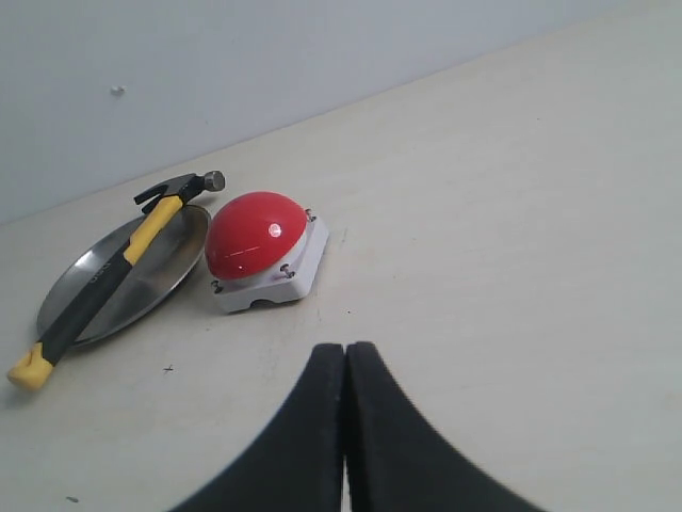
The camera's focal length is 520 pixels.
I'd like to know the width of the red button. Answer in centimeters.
8.8 cm
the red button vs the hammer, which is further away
the hammer
